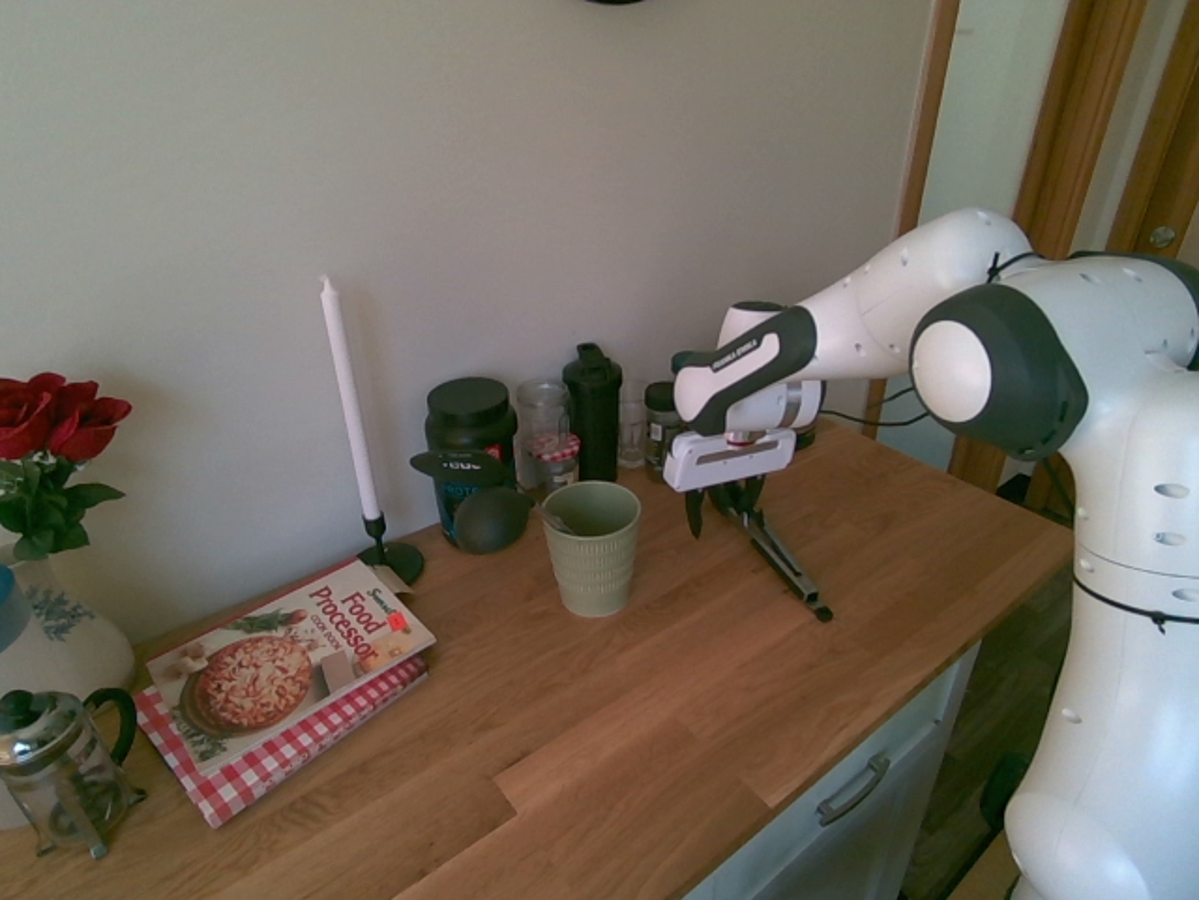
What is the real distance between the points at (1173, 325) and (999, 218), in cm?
13.9
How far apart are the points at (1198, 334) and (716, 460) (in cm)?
57.9
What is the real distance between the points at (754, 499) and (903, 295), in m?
0.540
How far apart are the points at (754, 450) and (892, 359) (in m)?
0.400
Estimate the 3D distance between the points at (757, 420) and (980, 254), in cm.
34.5
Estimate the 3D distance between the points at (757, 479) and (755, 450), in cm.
5.6
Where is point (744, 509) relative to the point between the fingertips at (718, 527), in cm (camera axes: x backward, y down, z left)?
0.0, -2.8, -3.9
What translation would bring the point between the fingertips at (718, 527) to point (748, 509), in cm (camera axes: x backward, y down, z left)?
0.9, -2.9, -4.3
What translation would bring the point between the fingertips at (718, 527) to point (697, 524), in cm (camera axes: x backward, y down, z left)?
4.1, -1.0, 3.6
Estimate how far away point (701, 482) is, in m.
1.015
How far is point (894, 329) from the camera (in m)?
0.607
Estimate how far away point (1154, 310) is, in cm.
46.9
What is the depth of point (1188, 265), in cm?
49.7
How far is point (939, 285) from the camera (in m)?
0.557
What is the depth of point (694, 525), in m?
1.066
